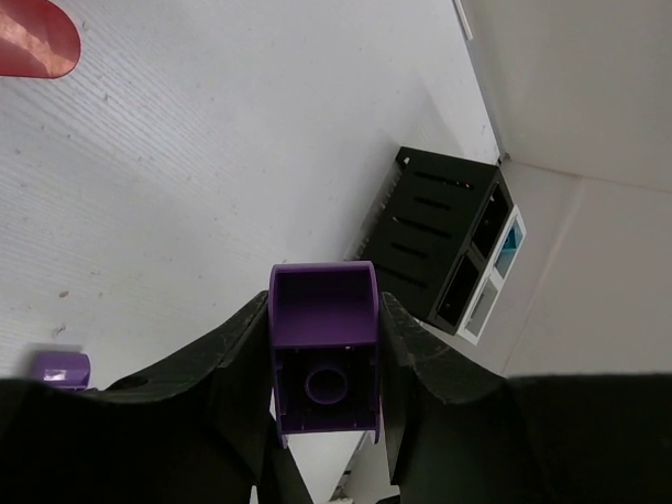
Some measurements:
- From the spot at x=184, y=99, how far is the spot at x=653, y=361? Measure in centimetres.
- about 74.6 cm
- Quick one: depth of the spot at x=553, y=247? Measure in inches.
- about 31.0 in
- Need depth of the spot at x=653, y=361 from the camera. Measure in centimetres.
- about 65.2 cm
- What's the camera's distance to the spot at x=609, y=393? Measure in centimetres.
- about 3.2 cm
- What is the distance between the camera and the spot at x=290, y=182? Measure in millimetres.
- about 426 mm
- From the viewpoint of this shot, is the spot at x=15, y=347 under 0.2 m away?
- no
